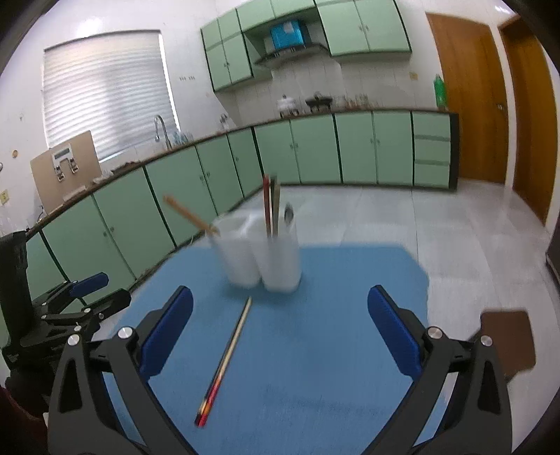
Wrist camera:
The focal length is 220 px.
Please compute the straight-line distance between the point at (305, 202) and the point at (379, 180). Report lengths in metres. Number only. 0.76
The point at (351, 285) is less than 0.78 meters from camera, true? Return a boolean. true
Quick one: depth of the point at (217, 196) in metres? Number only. 1.84
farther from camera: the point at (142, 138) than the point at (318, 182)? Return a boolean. false
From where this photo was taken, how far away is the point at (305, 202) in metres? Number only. 1.94
